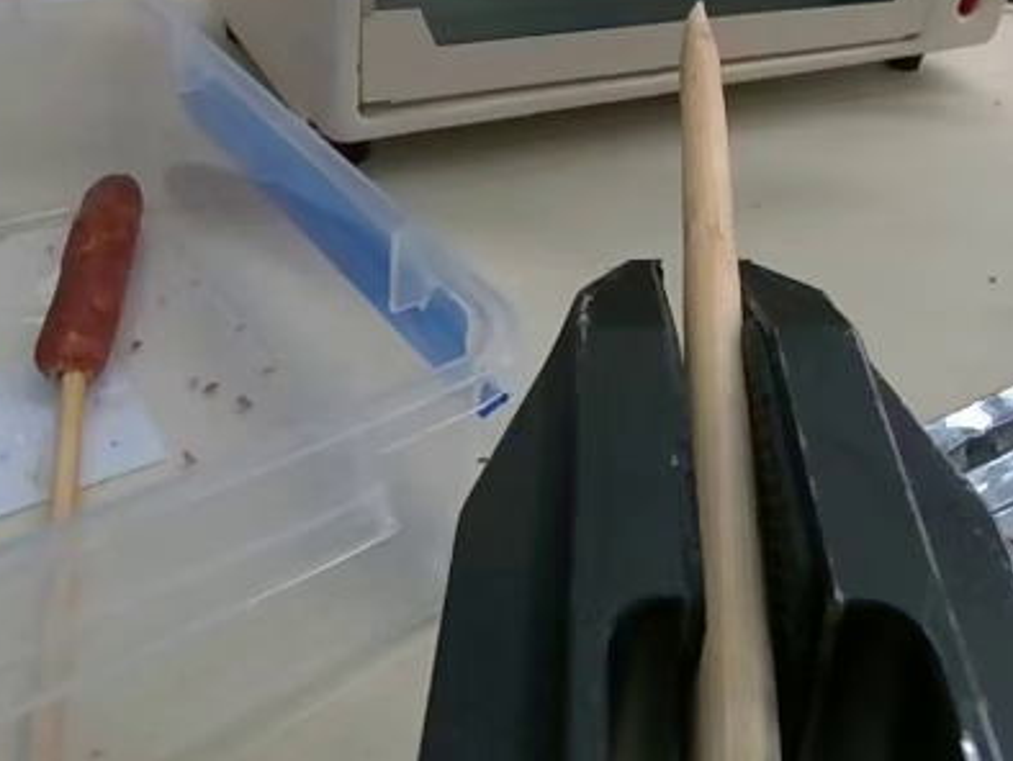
The red-brown sausage at (83, 320): how wide? Use cm.
1.5 cm
what's the real distance the wooden skewer at (739, 744) to the red-brown sausage at (83, 320)
Use cm.
22.7 cm
